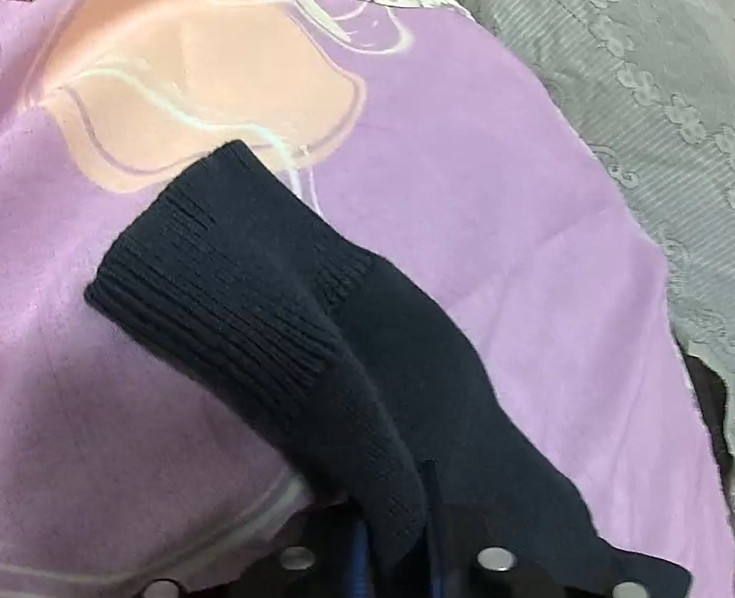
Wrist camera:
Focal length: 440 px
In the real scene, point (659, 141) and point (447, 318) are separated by 0.395 m, point to point.
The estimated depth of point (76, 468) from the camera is 0.068 m.
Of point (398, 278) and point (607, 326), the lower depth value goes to point (398, 278).
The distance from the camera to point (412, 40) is 0.270 m.
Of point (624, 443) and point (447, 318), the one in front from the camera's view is point (447, 318).
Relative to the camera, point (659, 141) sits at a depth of 0.365 m.
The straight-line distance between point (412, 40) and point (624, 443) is 0.294 m.
